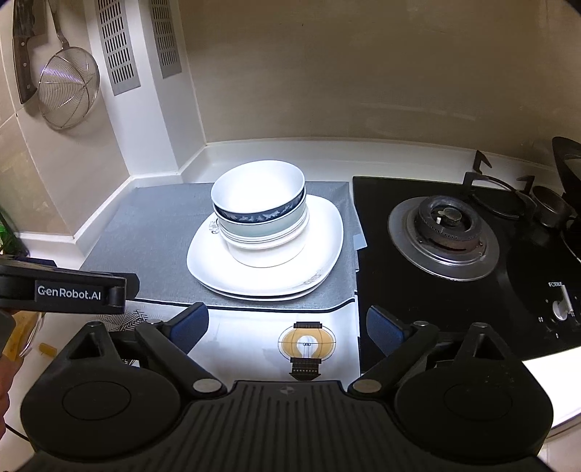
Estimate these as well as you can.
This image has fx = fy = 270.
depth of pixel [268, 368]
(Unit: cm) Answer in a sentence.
The camera is 25 cm from pixel [268, 368].
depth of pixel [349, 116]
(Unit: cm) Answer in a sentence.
The camera is 51 cm from pixel [349, 116].
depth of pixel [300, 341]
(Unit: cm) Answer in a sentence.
The camera is 27 cm from pixel [300, 341].
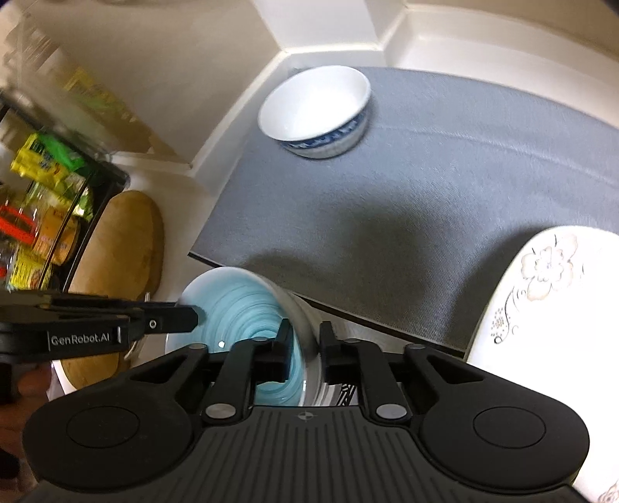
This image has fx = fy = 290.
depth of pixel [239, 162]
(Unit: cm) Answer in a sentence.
The camera is 34 cm from pixel [239, 162].
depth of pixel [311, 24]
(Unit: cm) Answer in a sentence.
The camera is 26 cm from pixel [311, 24].
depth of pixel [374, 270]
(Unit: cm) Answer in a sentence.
The camera is 23 cm from pixel [374, 270].
